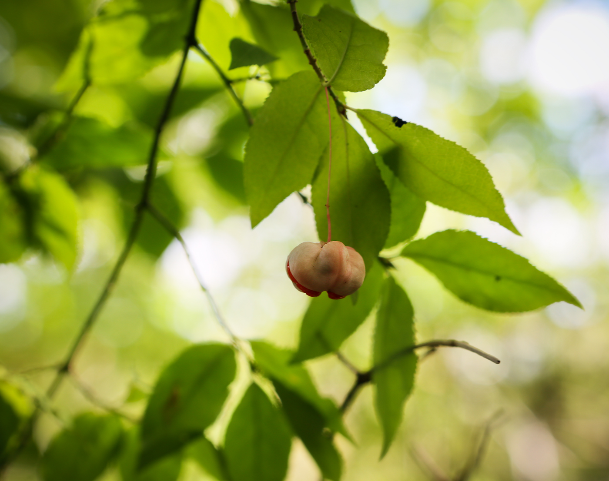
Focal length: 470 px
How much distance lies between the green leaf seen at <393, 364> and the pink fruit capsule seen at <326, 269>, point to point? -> 37 mm
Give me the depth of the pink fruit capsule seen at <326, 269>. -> 75 mm
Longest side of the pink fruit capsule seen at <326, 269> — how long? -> 13 mm
